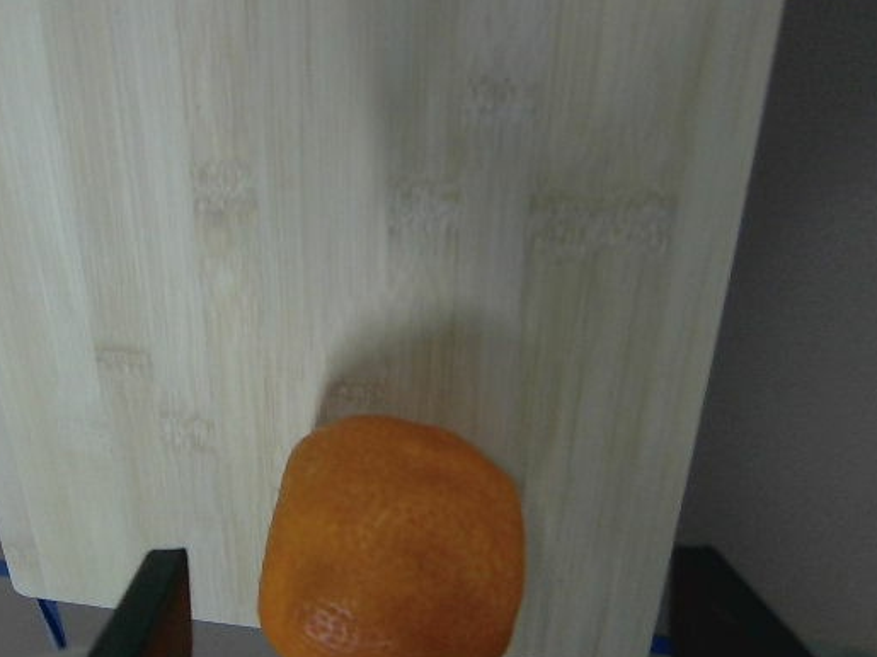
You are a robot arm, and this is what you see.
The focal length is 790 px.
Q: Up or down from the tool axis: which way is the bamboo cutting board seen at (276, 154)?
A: Up.
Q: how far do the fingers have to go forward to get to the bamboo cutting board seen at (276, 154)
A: 0.065 m.
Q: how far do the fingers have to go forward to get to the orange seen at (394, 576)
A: 0.034 m.
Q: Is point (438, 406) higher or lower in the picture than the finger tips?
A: Higher.
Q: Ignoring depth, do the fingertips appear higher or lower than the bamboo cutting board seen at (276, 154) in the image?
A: Lower.
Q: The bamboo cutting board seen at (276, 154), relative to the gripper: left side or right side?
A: Left.
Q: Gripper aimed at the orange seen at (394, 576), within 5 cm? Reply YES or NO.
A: YES.
